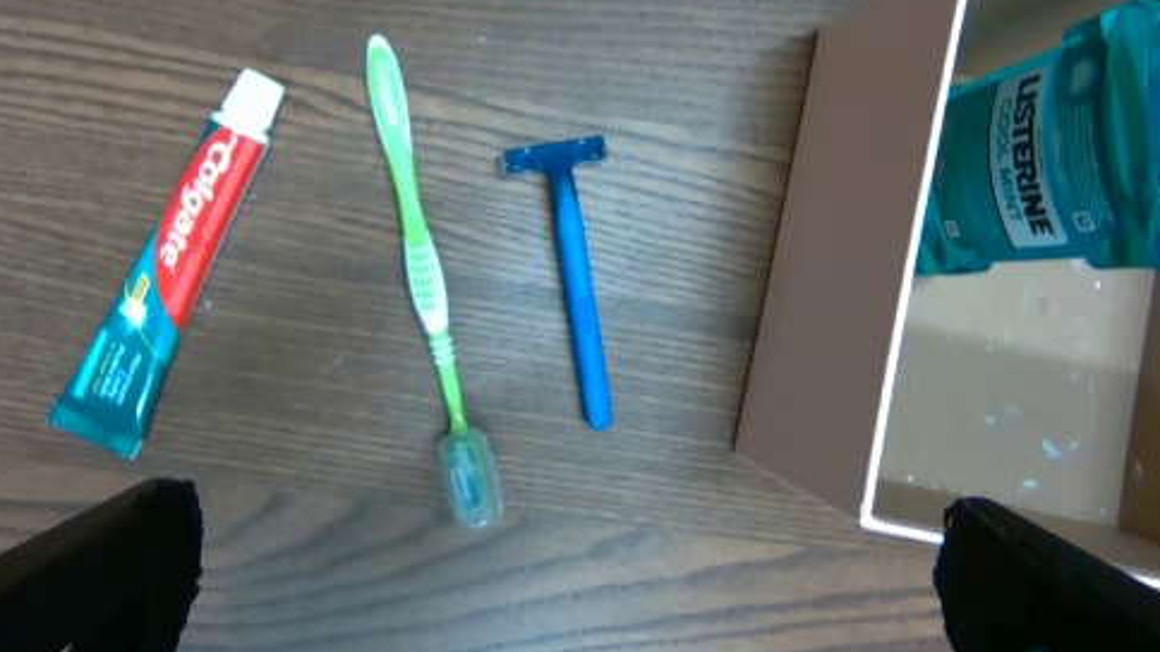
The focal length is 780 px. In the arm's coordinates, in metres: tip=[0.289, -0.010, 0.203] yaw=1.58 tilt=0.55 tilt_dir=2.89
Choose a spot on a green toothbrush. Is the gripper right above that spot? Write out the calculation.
Green toothbrush: at (463, 449)
Going straight down, the gripper lands at: (474, 375)
Offset right in the picture ≈ -0.004 m
Offset up in the picture ≈ -0.025 m
Picture right, in the arm's axes = (cos(yaw), sin(yaw)) = (cos(1.58), sin(1.58)) = (-0.009, 1.000)
Picture up, in the arm's axes = (-sin(yaw), cos(yaw)) = (-1.000, -0.009)
Move = offset right × picture right + offset up × picture up = -0.004 × (-0.009, 1.000) + (-0.025) × (-1.000, -0.009) = (0.025, -0.004) m
Goal = tip + move = (0.289, -0.010) + (0.025, -0.004) = (0.314, -0.014) m
Length of the move = √(0.025² + (-0.004)²) = 0.025 m
Lined up (within 0.02 m)? 0.025 ≥ 0.02, so no
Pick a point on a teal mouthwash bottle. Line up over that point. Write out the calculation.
Teal mouthwash bottle: at (1115, 140)
Going straight down, the gripper lands at: (474, 375)
Offset right in the picture ≈ 0.163 m
Offset up in the picture ≈ 0.074 m
Picture right, in the arm's axes = (cos(yaw), sin(yaw)) = (cos(1.58), sin(1.58)) = (-0.009, 1.000)
Picture up, in the arm's axes = (-sin(yaw), cos(yaw)) = (-1.000, -0.009)
Move = offset right × picture right + offset up × picture up = 0.163 × (-0.009, 1.000) + 0.074 × (-1.000, -0.009) = (-0.075, 0.162) m
Goal = tip + move = (0.289, -0.010) + (-0.075, 0.162) = (0.214, 0.152) m
Length of the move = √((-0.075)² + 0.162²) = 0.179 m
Already lined up (within 0.02 m)? 0.179 ≥ 0.02, so no
